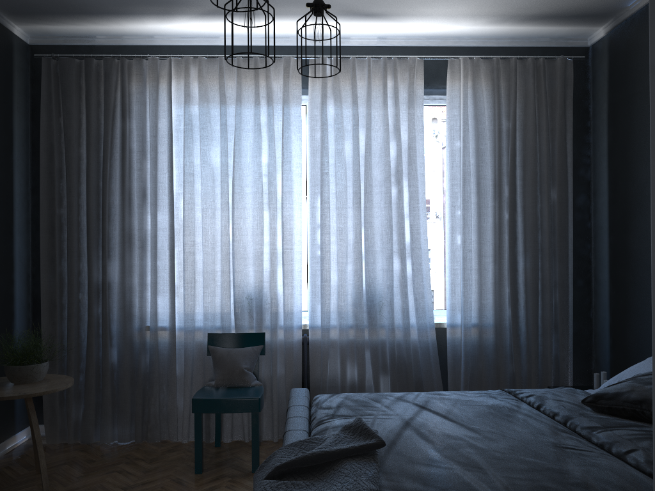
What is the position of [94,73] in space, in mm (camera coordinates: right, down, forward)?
(-1678, -1302, 4083)

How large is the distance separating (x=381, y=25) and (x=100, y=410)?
345cm

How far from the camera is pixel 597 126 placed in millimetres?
4324

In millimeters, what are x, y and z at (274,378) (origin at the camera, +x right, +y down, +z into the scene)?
(-381, 888, 4050)

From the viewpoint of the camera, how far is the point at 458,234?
415 centimetres

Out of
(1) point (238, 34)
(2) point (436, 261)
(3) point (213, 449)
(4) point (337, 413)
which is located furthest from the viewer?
(2) point (436, 261)

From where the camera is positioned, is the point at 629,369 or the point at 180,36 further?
the point at 180,36

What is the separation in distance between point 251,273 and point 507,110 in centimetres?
222

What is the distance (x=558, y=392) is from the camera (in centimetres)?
293

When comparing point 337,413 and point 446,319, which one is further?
point 446,319

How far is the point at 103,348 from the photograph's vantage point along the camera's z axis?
4058mm

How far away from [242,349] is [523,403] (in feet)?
6.13

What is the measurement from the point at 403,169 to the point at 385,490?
2.77 m

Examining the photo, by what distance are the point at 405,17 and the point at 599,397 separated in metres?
2.79

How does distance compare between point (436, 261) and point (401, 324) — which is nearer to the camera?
point (401, 324)

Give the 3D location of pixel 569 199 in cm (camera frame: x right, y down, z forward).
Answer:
(179, -40, 418)

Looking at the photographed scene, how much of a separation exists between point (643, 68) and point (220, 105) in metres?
2.87

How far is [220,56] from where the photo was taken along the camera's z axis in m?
4.09

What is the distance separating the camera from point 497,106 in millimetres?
4127

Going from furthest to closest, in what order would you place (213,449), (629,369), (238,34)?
(238,34), (213,449), (629,369)

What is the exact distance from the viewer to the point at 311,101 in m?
4.13

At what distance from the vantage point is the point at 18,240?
13.4 ft

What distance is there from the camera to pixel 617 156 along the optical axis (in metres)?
4.04
